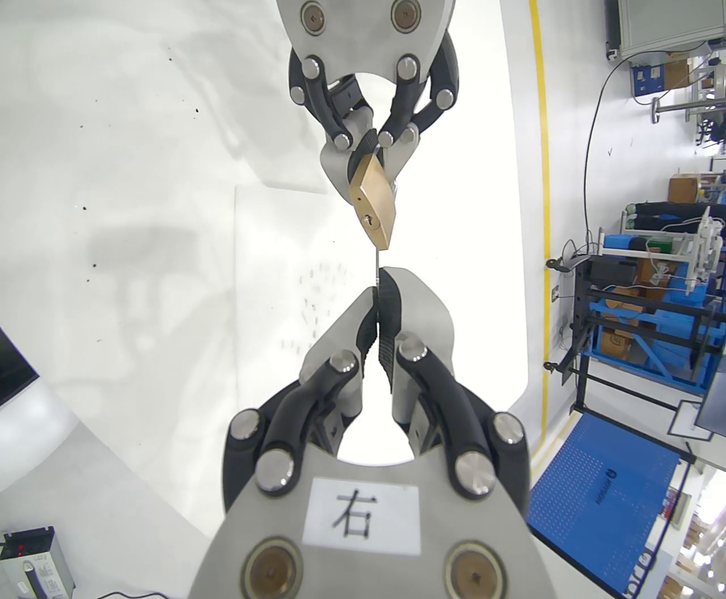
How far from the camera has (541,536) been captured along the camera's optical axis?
2.048m

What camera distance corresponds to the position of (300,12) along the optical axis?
105 mm

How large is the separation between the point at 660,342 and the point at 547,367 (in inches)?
37.32

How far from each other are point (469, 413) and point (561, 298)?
273.7 centimetres

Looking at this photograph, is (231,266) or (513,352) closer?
(231,266)

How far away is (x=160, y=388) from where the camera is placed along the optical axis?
0.746ft

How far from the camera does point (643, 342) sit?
2180 millimetres

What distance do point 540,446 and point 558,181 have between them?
264.6cm

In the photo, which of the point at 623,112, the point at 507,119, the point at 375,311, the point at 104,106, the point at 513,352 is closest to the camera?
the point at 375,311

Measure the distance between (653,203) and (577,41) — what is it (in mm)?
2191

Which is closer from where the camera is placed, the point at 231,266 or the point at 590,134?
the point at 231,266

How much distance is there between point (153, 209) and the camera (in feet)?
0.654

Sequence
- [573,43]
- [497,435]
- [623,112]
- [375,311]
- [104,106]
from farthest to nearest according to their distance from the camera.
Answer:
[623,112]
[573,43]
[104,106]
[375,311]
[497,435]

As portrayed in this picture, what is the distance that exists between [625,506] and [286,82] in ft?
11.393

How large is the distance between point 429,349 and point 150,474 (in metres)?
0.320

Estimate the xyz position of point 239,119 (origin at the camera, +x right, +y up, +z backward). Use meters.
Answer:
(-0.107, 0.140, -0.215)

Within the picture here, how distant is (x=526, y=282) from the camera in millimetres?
1923

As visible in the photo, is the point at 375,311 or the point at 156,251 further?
the point at 156,251

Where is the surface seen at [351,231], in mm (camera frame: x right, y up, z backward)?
(-16, 60, -286)

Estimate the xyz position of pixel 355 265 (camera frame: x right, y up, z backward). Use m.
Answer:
(-0.013, 0.025, -0.297)

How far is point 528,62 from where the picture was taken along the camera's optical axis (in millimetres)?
1488

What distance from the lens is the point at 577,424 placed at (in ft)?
9.033

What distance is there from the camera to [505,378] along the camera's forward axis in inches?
21.19
